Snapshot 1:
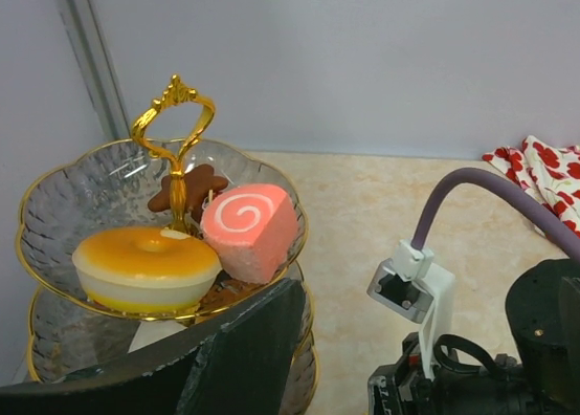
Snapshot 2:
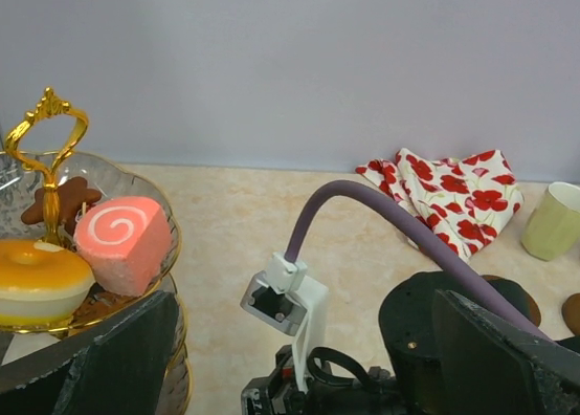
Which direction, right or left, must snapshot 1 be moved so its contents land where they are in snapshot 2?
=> left
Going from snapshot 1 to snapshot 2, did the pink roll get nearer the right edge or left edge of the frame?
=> left edge
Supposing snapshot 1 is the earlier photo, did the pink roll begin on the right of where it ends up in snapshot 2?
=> yes
